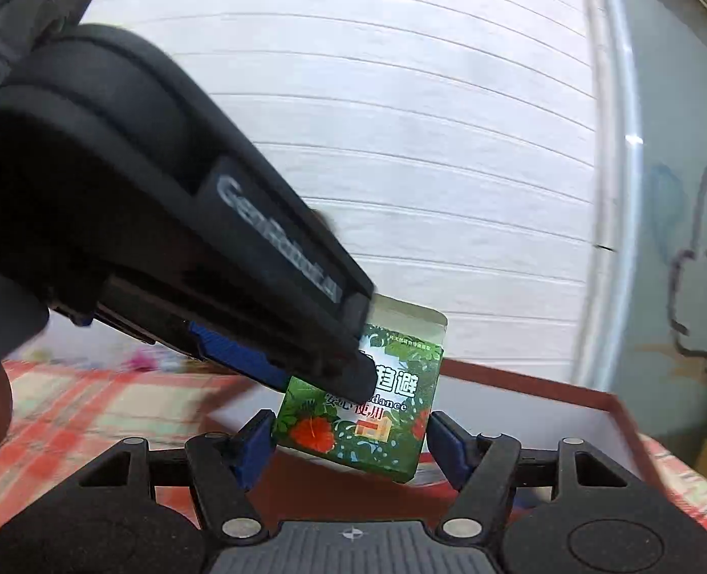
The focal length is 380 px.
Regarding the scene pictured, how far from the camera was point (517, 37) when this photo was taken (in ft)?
1.69

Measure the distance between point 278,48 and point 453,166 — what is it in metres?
0.32

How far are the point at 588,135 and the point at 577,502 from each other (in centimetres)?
71.3

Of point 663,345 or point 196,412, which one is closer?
point 196,412

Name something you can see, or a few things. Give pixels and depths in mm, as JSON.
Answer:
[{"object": "green carton", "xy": [361, 412], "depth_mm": 132}]

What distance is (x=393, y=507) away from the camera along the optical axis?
0.14 meters

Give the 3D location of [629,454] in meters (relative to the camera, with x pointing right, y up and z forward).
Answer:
(0.188, -0.107, 0.185)

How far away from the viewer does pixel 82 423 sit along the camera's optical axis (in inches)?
11.87

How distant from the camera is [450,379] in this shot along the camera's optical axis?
1.009 ft

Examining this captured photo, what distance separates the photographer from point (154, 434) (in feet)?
1.03

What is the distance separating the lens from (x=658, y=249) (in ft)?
1.92

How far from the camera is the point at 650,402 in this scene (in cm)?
64.1

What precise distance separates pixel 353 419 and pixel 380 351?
2.7cm

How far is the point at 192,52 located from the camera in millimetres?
453

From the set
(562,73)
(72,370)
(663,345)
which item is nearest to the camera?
(72,370)

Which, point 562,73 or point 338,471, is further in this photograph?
point 562,73

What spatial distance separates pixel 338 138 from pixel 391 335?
0.43m

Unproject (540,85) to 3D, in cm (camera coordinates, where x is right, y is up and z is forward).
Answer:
(32.0, 36.1, 53.2)
